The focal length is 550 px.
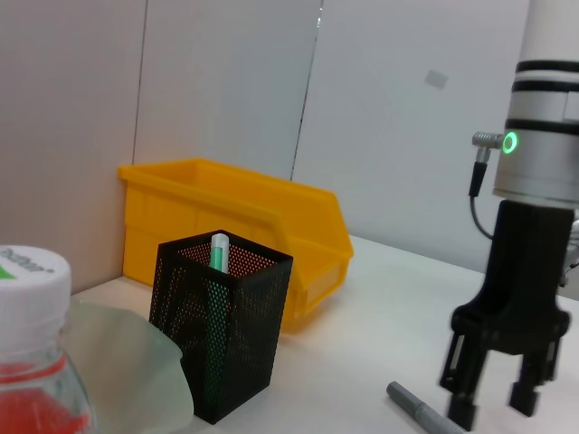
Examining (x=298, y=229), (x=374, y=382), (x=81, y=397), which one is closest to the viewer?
(x=81, y=397)

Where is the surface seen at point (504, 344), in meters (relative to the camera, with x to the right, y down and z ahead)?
(0.137, 0.078, 0.344)

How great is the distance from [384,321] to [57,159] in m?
0.360

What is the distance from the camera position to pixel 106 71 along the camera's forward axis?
50.1 centimetres

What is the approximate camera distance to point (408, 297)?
67.1 centimetres

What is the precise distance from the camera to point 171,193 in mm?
527

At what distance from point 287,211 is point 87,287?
0.732 ft

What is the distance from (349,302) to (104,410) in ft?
1.063

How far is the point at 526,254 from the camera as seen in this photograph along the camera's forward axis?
33.7cm

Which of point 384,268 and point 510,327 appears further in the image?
point 384,268

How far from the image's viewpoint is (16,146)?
43.8 cm

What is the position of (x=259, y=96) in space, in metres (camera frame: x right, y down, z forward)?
(-0.033, -0.171, 0.764)

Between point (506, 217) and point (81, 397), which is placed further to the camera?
point (506, 217)

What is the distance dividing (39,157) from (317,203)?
0.279 meters

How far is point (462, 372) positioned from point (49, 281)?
0.284 m

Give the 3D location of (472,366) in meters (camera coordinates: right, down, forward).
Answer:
(0.119, 0.093, 0.349)

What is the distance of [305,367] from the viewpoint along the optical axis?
1.547 feet

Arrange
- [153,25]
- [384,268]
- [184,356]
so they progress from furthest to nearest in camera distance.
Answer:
[384,268], [153,25], [184,356]

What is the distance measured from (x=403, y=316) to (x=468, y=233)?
0.292 metres

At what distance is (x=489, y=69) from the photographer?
2.609ft

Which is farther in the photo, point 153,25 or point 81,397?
point 153,25

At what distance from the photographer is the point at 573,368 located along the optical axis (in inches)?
21.92

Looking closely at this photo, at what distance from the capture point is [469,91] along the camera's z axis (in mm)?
810
